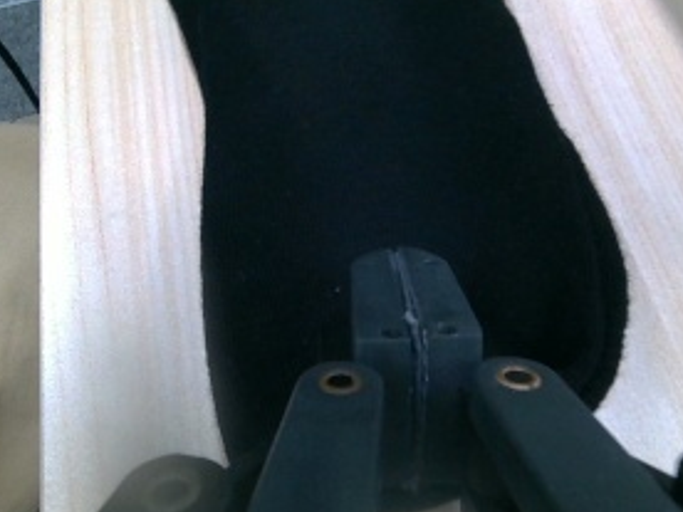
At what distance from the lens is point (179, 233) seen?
0.129m

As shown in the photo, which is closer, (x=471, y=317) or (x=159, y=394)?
(x=471, y=317)

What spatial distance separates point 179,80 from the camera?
147mm

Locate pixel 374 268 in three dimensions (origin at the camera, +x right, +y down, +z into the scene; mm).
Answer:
(5, 2, 87)

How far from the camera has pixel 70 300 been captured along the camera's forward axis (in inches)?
4.92

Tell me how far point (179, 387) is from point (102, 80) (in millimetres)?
90

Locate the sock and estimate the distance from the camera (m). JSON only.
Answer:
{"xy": [382, 124], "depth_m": 0.122}

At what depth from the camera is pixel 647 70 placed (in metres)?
0.137

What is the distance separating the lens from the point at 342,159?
0.385ft

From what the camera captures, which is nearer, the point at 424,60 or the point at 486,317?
the point at 486,317

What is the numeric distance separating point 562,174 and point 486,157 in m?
0.022

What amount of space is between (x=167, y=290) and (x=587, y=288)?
0.303 feet

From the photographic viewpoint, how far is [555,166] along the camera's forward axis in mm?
126

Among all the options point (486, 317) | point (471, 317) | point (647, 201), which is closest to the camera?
point (471, 317)

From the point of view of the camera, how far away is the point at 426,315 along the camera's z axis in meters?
0.074

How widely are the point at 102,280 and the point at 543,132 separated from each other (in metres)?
0.111

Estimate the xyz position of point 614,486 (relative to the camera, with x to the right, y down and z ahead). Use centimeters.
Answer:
(2.6, 2.2, 5.0)

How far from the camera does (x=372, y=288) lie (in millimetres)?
83
